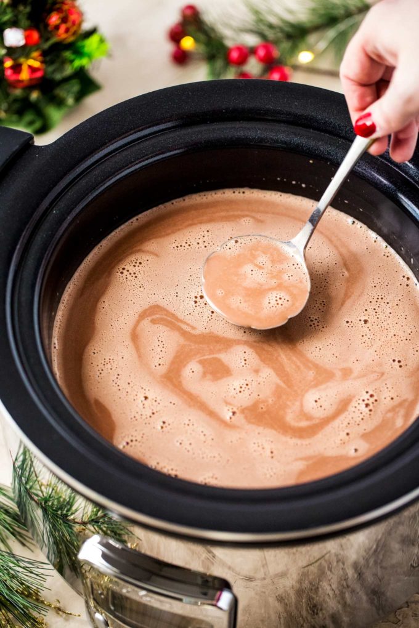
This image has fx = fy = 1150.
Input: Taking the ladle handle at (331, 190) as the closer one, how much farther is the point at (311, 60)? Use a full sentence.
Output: The distance from the camera to the point at (311, 60) exceeds that to the ladle handle at (331, 190) by 0.260 m.
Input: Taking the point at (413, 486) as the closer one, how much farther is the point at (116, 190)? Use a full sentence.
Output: The distance from the camera to the point at (116, 190) exceeds that to the point at (413, 486) by 0.154 m.
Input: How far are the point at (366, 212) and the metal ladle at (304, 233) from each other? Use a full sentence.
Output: Measured point to point, the point at (366, 212) and the metal ladle at (304, 233) are 0.053 m apart.
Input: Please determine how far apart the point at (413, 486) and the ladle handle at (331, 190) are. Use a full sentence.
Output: The segment joining the point at (413, 486) and the ladle handle at (331, 190) has a length of 0.217 m.
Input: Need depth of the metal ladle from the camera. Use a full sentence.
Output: Looking through the camera, the metal ladle is about 0.766 m away.
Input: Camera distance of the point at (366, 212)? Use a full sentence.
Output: In this image, the depth of the point at (366, 212) is roughly 0.790 m.
